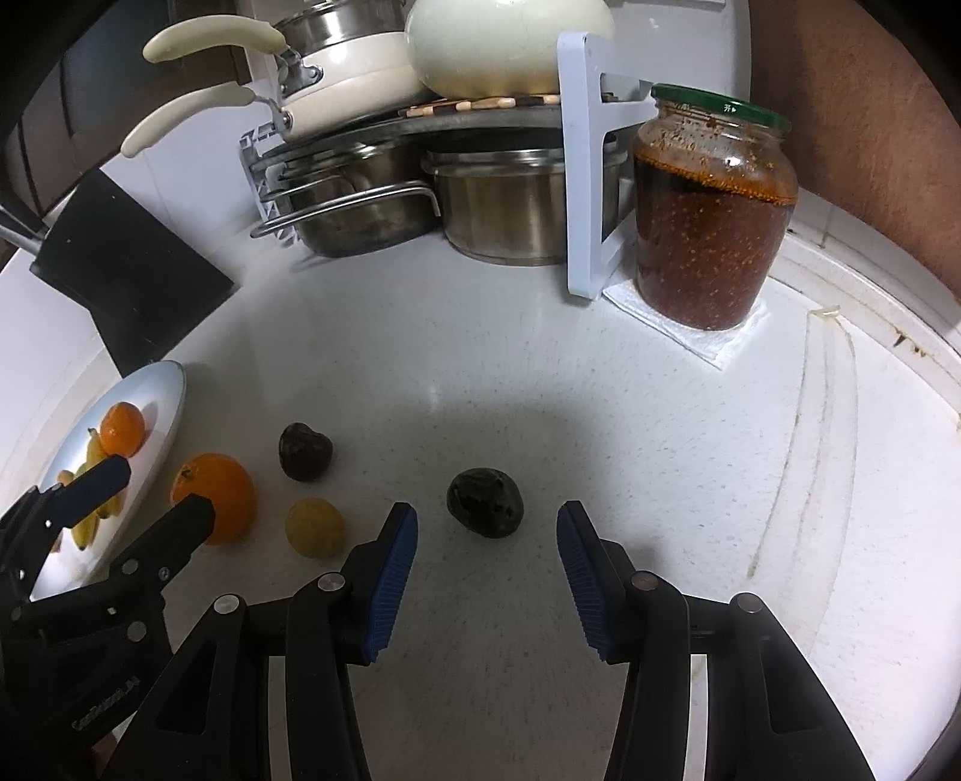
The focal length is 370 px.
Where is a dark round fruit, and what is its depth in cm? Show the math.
Location: (485, 500)
Edge pixels: (450, 484), (522, 517)
Apparent span = √((522 − 450)² + (517 − 484)²) = 79 px
Physical span ≈ 3.0 cm
Depth = focal length × physical span ÷ apparent span = 370 × 3.0 ÷ 79 = 14.1 cm
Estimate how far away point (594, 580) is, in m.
0.078
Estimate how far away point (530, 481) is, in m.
0.158
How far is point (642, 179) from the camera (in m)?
0.165
